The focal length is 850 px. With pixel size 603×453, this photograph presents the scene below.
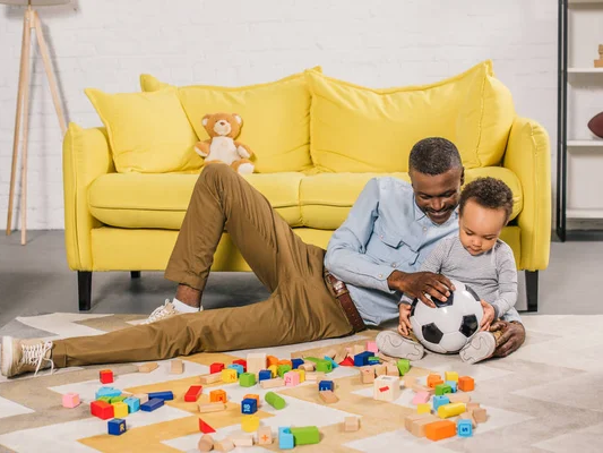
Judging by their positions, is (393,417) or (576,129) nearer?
(393,417)

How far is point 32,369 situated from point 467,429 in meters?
1.27

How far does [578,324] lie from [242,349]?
1.22 meters

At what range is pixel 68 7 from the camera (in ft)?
18.0

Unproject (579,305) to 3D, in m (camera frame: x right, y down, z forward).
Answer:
(1.11, 0.31, 3.41)

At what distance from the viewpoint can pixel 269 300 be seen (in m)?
2.74

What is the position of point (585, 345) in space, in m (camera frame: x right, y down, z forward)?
(0.92, 0.39, 2.76)

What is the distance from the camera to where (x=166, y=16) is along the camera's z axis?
5404mm

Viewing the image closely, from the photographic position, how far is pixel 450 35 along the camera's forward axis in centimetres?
522

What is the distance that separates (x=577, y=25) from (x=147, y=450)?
4.18 m

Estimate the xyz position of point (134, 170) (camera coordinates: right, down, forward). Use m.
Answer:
(-0.73, -0.25, 3.72)

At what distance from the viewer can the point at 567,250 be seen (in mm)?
4663

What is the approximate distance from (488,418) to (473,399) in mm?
153

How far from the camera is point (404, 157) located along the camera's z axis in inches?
148

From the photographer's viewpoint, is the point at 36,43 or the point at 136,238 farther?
the point at 36,43

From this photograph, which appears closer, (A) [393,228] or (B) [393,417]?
(B) [393,417]

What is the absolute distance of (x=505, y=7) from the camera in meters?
5.16

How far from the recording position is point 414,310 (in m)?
2.49

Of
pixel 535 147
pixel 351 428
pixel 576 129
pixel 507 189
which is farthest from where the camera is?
pixel 576 129

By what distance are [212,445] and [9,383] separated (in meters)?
0.82

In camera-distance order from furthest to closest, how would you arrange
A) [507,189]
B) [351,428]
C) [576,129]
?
[576,129]
[507,189]
[351,428]

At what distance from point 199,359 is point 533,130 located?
1539 mm

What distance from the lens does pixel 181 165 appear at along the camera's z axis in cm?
392
